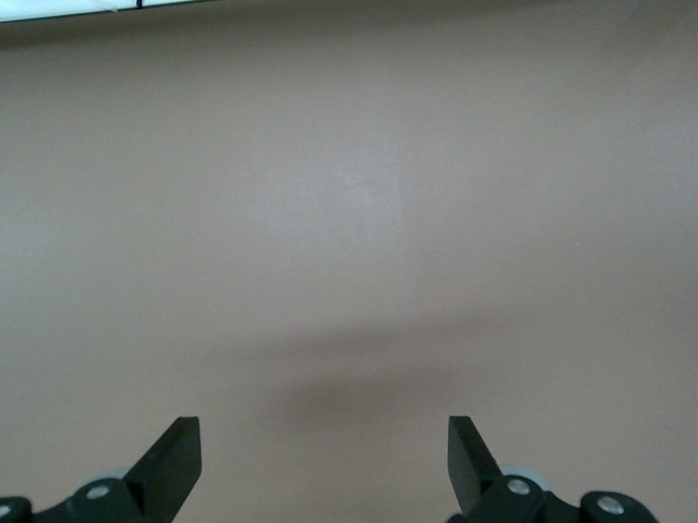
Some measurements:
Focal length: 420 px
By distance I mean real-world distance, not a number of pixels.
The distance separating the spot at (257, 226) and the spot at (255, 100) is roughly 15.8 cm.
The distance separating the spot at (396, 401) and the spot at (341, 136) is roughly 34.9 cm.
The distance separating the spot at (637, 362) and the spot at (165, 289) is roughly 61.9 cm.
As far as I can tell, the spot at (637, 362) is 54.2 cm from the camera.
